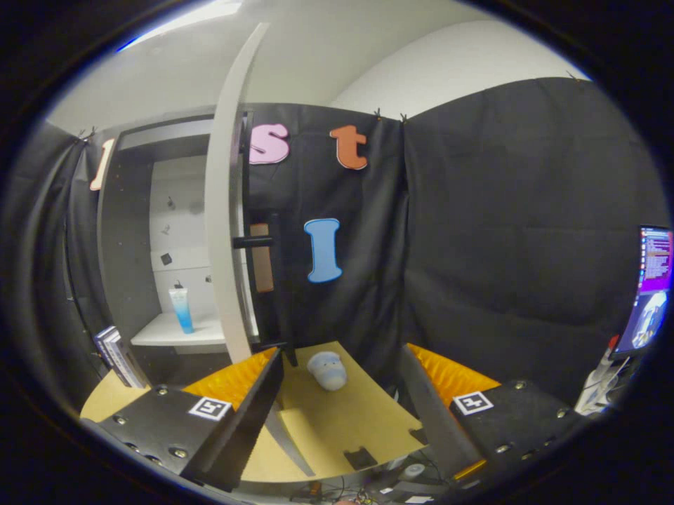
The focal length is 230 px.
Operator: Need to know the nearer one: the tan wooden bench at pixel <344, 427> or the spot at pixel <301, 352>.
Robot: tan wooden bench at pixel <344, 427>
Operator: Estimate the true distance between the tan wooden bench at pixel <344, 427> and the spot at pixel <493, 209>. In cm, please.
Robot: 93.2
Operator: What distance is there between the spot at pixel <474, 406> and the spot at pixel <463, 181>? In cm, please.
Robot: 96.1
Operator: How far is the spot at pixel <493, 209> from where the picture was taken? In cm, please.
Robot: 68.9
